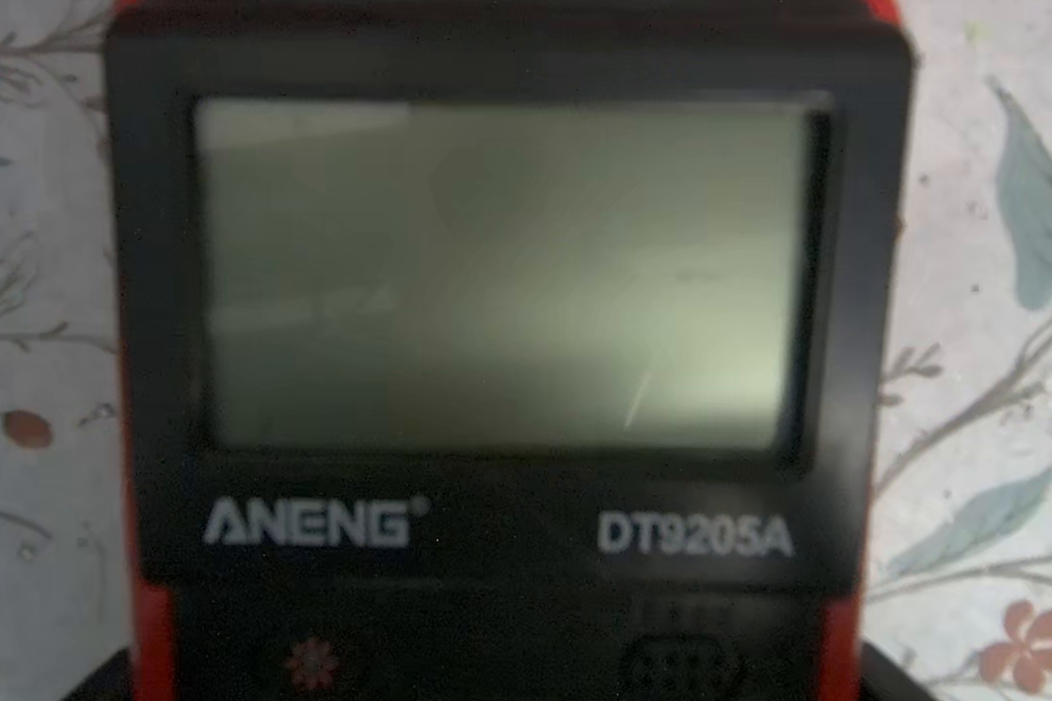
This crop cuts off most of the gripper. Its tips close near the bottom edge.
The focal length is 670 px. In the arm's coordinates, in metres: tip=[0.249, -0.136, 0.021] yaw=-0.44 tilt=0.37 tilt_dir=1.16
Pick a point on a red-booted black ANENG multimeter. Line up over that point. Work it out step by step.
Red-booted black ANENG multimeter: at (481, 665)
Where the gripper would land: (484, 677)
Error right in the picture: about 0.000 m
Error up in the picture: about 0.017 m
Picture right, in the arm's axes = (cos(yaw), sin(yaw)) = (cos(-0.44), sin(-0.44)) = (0.905, -0.426)
Picture up, in the arm's axes = (-sin(yaw), cos(yaw)) = (0.426, 0.905)
Move = error right * picture right + error up * picture up = 0.000 * (0.905, -0.426) + 0.017 * (0.426, 0.905) = (0.007, 0.015) m
Target = tip + move = (0.249, -0.136) + (0.007, 0.015) = (0.256, -0.121) m
Distance to move = sqrt(0.007^2 + 0.015^2) = 0.017 m
Lined up already (within 0.02 m)? 0.017 < 0.02, so yes
